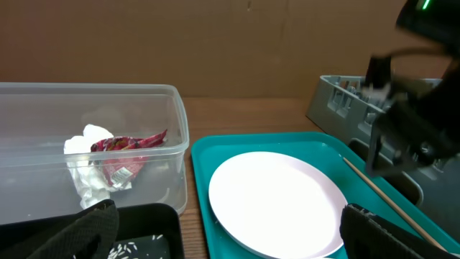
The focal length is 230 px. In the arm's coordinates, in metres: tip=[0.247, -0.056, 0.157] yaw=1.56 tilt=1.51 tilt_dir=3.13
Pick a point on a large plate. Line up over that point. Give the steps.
Large plate: pixel (278, 202)
Spot straight below the gripper: below the picture
Offset right in the picture ≈ 0.087 m
Offset up in the picture ≈ 0.163 m
Picture right, in the arm's axes = (cos(yaw), sin(yaw)) = (cos(1.56), sin(1.56)) = (0.011, 1.000)
Picture up, in the arm's axes = (-sin(yaw), cos(yaw)) = (-1.000, 0.011)
Move = offset right × picture right + offset up × picture up = 0.087 × (0.011, 1.000) + 0.163 × (-1.000, 0.011) = (-0.162, 0.089) m
New position = tip + move = (0.247, -0.056) + (-0.162, 0.089) = (0.085, 0.033) m
Length of the move = √((-0.162)² + 0.089²) = 0.185 m
Lined up before the move (within 0.02 m)? 0.185 ≥ 0.02, so no
